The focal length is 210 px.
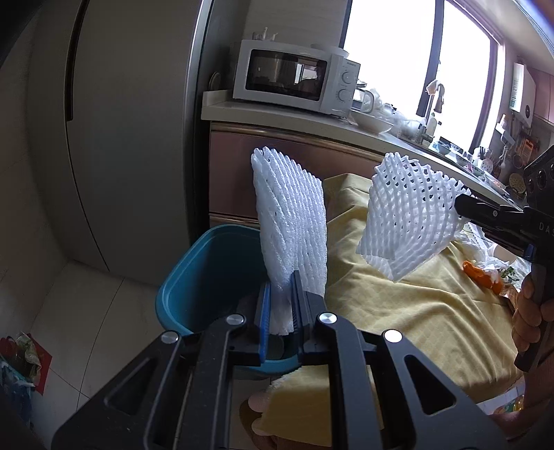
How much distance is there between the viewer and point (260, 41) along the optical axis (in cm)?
54.5

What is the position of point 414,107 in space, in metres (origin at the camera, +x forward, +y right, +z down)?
(1.060, 0.907, -0.779)

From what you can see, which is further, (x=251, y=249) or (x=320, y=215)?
(x=251, y=249)

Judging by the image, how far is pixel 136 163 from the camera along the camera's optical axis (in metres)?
0.514

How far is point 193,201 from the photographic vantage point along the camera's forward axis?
67.3 centimetres

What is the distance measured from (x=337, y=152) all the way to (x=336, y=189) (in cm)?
19.4

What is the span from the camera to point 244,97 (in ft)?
2.222

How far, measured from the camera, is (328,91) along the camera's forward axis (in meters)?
0.644

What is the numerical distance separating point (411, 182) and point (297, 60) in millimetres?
689

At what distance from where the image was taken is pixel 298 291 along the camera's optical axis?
0.101m

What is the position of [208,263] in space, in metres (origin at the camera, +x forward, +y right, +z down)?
(0.320, -0.113, 0.063)

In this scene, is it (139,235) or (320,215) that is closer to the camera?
(320,215)

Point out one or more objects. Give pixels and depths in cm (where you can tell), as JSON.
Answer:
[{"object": "fridge", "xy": [131, 138], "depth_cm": 46.8}, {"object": "white foam fruit net", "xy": [292, 221]}, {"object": "blue trash bin", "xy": [208, 273], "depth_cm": 32.8}, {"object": "yellow tablecloth", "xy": [415, 305], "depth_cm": 19.1}, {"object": "microwave", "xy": [298, 75], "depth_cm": 62.8}]

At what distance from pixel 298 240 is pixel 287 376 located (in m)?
0.119

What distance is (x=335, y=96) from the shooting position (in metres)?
0.676

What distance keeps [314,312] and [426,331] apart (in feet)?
0.572

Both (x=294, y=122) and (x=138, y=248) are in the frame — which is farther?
(x=138, y=248)

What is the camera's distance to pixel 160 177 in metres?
0.548
